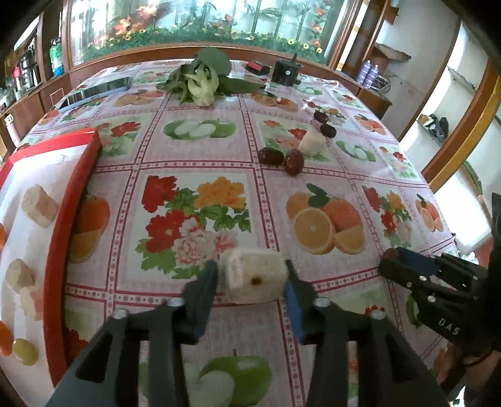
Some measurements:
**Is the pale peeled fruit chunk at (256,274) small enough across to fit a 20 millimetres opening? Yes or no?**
No

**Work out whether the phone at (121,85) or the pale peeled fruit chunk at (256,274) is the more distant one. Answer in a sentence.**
Between the phone at (121,85) and the pale peeled fruit chunk at (256,274), the one lying at greater depth is the phone.

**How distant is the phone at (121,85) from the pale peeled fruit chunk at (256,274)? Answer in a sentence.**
The real-world distance between the pale peeled fruit chunk at (256,274) and the phone at (121,85) is approximately 411 millimetres.

